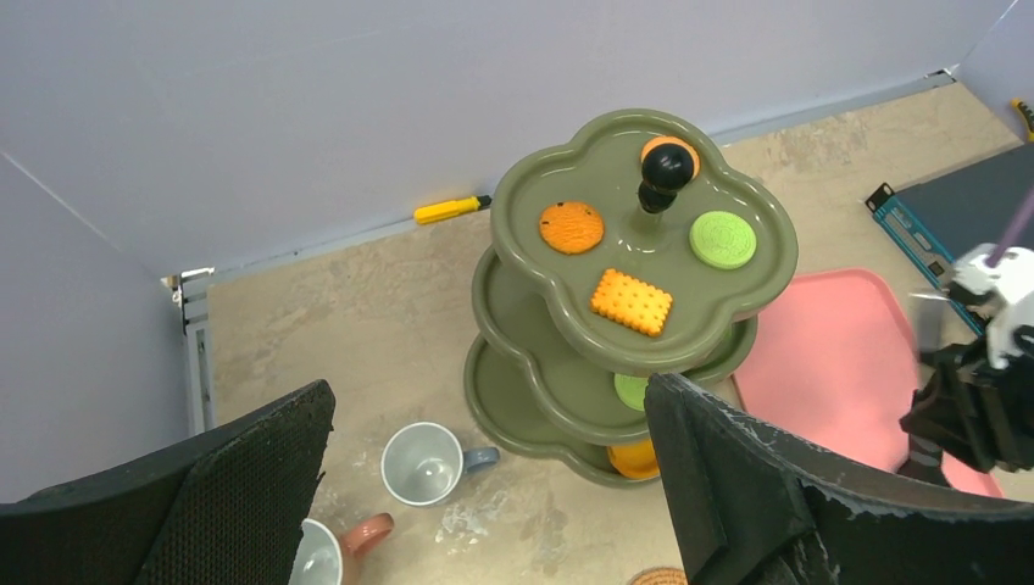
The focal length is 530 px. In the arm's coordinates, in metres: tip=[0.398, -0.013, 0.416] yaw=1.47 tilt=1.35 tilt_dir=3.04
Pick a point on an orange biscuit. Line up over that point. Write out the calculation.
Orange biscuit: pixel (629, 301)
Going straight down, the gripper lands at: (510, 533)
Offset right in the image ≈ 0.075 m
Offset up in the image ≈ 0.107 m
Image right, in the arm's axes = (cos(yaw), sin(yaw)) = (cos(1.47), sin(1.47)) = (0.101, 0.995)
Image up, in the arm's axes = (-sin(yaw), cos(yaw)) = (-0.995, 0.101)
Move = offset right × image right + offset up × image up = 0.075 × (0.101, 0.995) + 0.107 × (-0.995, 0.101) = (-0.099, 0.085) m
Target = tip + move = (0.398, -0.013) + (-0.099, 0.085) = (0.299, 0.072) m
Length of the move = √((-0.099)² + 0.085²) = 0.130 m
Lined up before moving (within 0.02 m)? 0.130 ≥ 0.02, so no
